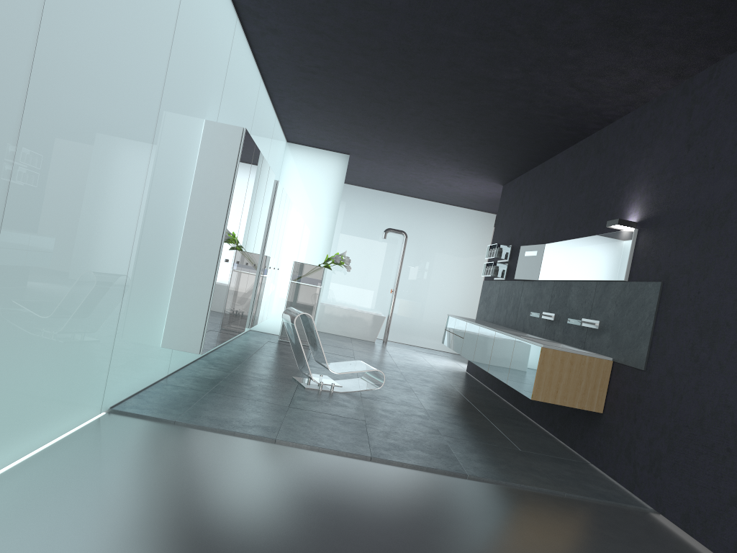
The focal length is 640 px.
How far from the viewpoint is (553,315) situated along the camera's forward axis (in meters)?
8.27

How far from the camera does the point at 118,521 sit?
306 centimetres

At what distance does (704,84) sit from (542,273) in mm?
3777

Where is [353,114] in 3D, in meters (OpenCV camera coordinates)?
(-0.22, -2.63, 9.53)

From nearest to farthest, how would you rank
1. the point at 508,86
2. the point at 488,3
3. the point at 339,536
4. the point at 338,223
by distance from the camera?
the point at 339,536 < the point at 488,3 < the point at 508,86 < the point at 338,223

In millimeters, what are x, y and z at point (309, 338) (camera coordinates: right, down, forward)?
(-722, 586, 7855)

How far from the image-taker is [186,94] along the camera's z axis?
5351mm

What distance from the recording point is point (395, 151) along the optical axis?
1153 cm

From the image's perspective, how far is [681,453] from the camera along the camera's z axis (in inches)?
192

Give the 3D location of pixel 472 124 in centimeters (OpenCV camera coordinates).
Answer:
(144, -230, 886)

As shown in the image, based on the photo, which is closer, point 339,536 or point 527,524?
point 339,536

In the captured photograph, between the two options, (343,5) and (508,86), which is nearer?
(343,5)

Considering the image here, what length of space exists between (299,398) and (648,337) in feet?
11.5

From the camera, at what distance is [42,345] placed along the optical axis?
3.57m

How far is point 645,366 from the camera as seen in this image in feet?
18.6

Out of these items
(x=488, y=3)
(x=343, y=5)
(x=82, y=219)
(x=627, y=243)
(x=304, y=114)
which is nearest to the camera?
(x=82, y=219)

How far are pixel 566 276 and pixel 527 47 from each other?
3116mm

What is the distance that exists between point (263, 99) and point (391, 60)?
2.70m

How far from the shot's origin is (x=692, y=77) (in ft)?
19.3

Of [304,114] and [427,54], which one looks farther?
[304,114]

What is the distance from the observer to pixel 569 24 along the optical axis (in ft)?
17.5

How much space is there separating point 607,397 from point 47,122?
5.41 meters

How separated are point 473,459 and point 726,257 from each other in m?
2.61
